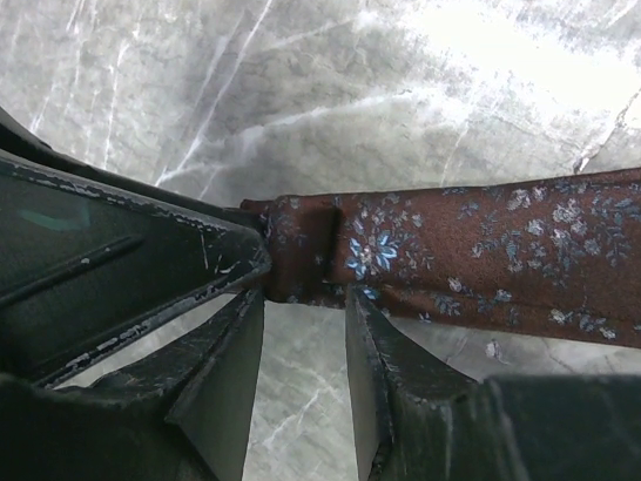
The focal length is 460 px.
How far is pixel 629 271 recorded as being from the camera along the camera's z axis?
102mm

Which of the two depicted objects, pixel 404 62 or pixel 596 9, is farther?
pixel 404 62

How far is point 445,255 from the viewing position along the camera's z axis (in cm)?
12.7

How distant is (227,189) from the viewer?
20.2 centimetres

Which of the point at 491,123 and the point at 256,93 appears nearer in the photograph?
the point at 491,123

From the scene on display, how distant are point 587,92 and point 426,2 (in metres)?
0.054

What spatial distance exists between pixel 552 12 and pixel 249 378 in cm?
12.4

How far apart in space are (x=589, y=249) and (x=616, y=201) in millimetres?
12

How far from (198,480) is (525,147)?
0.111 metres

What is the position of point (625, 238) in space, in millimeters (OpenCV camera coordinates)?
(67, 0, 101)

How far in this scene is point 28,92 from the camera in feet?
1.071

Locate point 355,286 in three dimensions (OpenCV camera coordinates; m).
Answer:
(0.011, 0.015, 0.148)

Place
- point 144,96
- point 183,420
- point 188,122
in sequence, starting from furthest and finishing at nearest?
point 144,96 → point 188,122 → point 183,420

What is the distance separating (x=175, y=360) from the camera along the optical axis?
8.6 cm

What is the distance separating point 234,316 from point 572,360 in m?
0.090

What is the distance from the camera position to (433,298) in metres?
0.137

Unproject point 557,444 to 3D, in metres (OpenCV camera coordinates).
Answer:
(0.016, 0.013, 0.030)

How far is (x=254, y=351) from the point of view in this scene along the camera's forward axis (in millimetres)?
134

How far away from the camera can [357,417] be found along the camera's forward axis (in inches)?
4.44

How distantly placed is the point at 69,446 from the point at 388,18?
0.144 meters

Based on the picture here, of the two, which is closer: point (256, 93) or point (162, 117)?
point (256, 93)

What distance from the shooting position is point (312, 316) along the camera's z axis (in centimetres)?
17.8

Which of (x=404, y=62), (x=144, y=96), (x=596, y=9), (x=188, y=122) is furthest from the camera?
(x=144, y=96)
